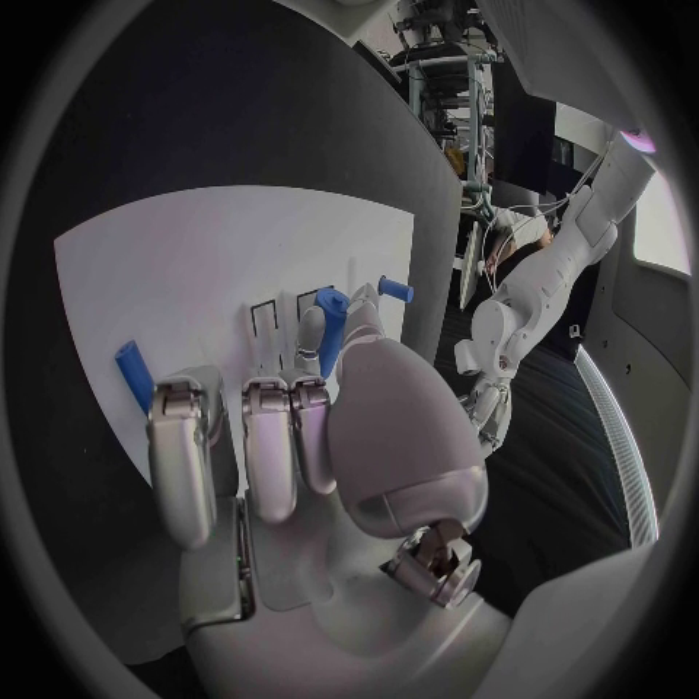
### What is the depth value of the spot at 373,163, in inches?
The spot at 373,163 has a depth from the camera of 7.7 inches.

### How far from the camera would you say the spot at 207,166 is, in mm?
Measured from the camera, the spot at 207,166 is 84 millimeters away.

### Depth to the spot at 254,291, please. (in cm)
Seen from the camera, the spot at 254,291 lies at a depth of 13.5 centimeters.

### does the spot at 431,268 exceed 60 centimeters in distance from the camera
no

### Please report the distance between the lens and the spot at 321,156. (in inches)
The distance between the lens and the spot at 321,156 is 5.7 inches.

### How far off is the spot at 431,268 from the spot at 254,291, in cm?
The spot at 254,291 and the spot at 431,268 are 43.2 centimeters apart.

